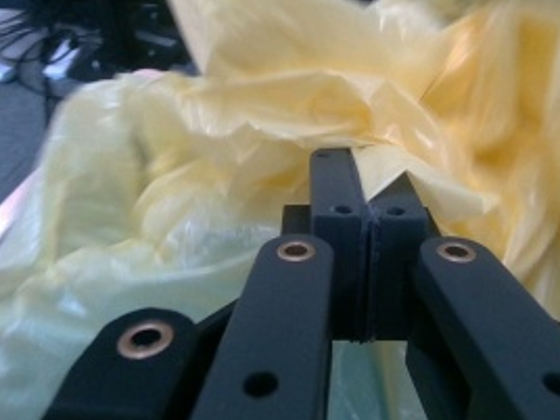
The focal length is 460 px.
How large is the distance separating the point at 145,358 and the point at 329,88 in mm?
101

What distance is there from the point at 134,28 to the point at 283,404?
169.6 centimetres

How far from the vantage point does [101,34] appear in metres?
1.56

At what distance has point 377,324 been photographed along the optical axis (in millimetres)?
92

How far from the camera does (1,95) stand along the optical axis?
166.6 centimetres

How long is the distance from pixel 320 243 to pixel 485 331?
32mm

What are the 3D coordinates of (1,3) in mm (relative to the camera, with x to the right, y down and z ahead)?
(-965, -723, 1648)

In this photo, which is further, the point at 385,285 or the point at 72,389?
the point at 385,285

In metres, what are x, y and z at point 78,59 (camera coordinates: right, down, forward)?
(-0.738, -0.557, 1.730)

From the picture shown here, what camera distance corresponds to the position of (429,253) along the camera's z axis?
7.8cm

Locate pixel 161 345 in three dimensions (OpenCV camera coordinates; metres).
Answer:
(-0.015, 0.018, 0.061)

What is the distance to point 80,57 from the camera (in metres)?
1.73

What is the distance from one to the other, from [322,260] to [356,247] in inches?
0.56

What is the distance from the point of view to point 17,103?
163.9cm

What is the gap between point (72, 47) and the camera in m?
1.75

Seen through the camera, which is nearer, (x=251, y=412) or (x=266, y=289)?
(x=251, y=412)

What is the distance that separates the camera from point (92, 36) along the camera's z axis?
5.701ft

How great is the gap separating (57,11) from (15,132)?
481 mm

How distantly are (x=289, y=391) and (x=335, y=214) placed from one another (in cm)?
4.4

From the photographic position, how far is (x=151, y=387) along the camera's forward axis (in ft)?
0.18
